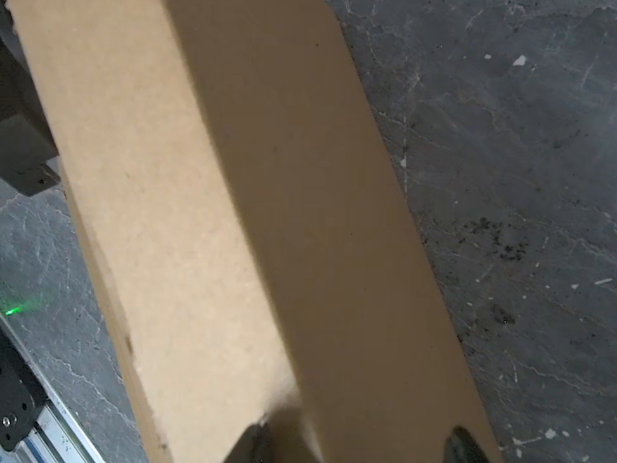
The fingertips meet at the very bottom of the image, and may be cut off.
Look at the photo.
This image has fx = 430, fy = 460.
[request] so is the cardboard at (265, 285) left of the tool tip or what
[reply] Yes.
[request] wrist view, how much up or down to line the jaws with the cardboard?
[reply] Up by 29 millimetres.
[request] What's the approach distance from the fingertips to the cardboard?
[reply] Around 16 millimetres.
